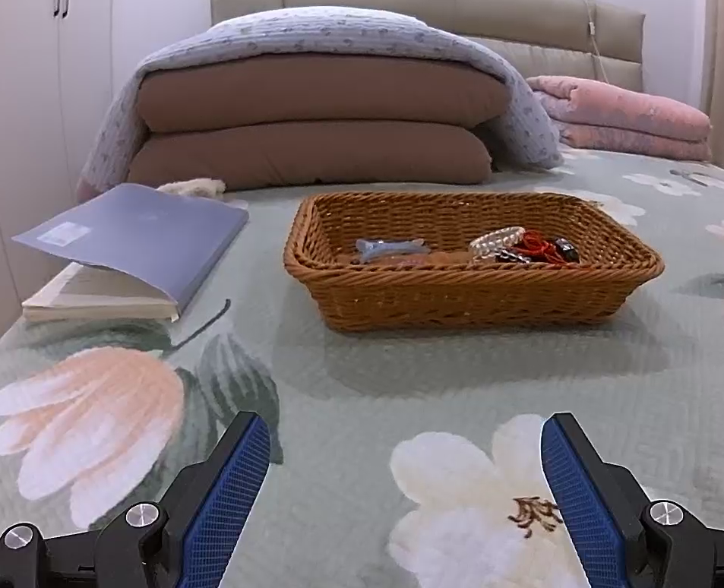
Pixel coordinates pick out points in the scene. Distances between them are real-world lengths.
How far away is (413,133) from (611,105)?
3.023 feet

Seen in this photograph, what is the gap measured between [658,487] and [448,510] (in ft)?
0.390

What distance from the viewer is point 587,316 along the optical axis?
1.145 ft

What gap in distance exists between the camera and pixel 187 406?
10.95 inches

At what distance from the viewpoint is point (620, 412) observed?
261 millimetres

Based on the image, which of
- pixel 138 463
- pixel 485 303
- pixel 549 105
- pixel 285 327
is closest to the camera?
pixel 138 463

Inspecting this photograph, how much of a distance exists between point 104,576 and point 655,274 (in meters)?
0.366

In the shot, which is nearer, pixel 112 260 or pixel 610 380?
pixel 610 380

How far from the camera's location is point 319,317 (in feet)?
1.239

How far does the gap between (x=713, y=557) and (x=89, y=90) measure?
2142 millimetres

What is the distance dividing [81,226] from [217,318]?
0.198 m

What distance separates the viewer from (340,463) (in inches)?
9.42

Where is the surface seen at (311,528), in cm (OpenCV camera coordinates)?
(-2.6, 11.0, 20.1)

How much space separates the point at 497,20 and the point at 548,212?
5.337ft

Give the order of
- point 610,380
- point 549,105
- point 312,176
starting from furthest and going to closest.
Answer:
point 549,105 > point 312,176 > point 610,380

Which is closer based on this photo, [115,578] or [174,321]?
[115,578]

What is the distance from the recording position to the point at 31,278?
1.276 meters

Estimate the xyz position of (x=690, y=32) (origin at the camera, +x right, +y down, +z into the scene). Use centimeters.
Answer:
(175.3, -145.8, 180.2)

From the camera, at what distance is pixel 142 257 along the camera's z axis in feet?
1.307

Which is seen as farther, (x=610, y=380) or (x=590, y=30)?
(x=590, y=30)

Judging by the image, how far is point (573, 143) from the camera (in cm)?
133.7

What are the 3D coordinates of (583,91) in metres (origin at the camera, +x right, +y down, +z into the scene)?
(0.684, -0.644, 1.260)

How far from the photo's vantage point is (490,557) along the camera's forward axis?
0.180 metres
